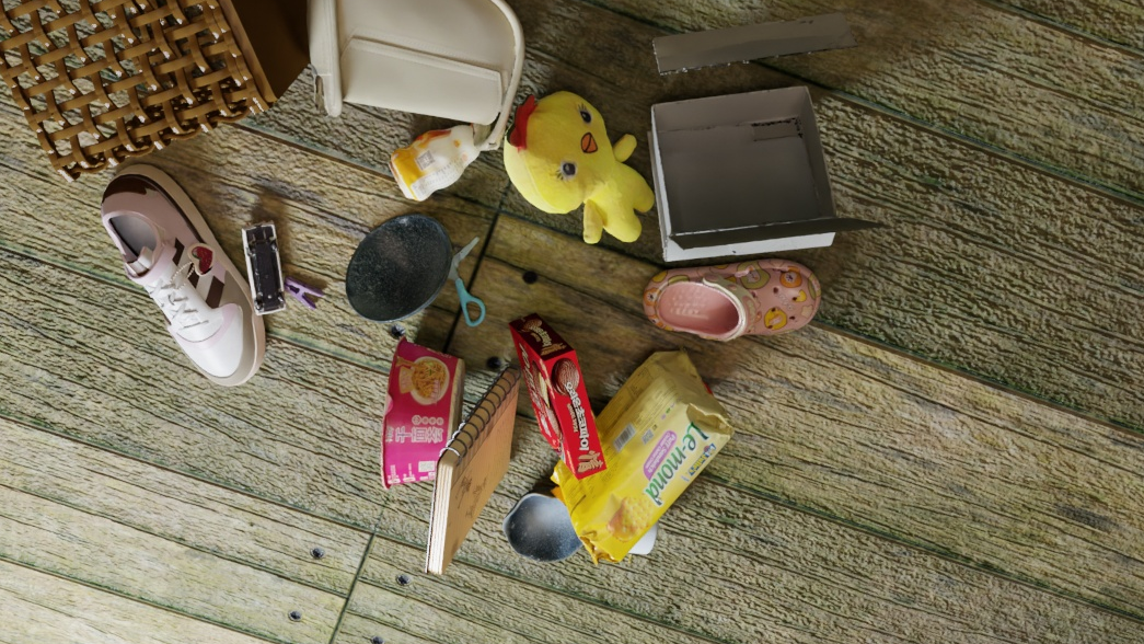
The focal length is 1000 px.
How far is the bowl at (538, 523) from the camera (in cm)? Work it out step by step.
Edges: (502, 529), (574, 529)
Actual size parallel to the image plane: about 9.3 cm
Apparent size = 574 - 502 = 72 px
Depth = focal length * actual size / apparent size = 1000 * 9.3 / 72 = 129.2 cm
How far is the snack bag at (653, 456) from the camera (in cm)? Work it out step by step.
Edges: (704, 382), (574, 529)
Actual size parallel to the image plane: about 22.7 cm
Apparent size = sqrt((704 - 574)^2 + (529 - 382)^2) = 196 px
Depth = focal length * actual size / apparent size = 1000 * 22.7 / 196 = 115.8 cm
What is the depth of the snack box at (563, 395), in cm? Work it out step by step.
Edges: (534, 313), (583, 478)
Actual size parallel to the image plane: about 19.9 cm
Apparent size = sqrt((583 - 534)^2 + (478 - 313)^2) = 172 px
Depth = focal length * actual size / apparent size = 1000 * 19.9 / 172 = 115.7 cm
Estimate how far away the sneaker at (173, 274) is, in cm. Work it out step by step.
Edges: (117, 175), (253, 376)
Actual size parallel to the image plane: about 27.9 cm
Apparent size = sqrt((253 - 117)^2 + (376 - 175)^2) = 243 px
Depth = focal length * actual size / apparent size = 1000 * 27.9 / 243 = 114.8 cm
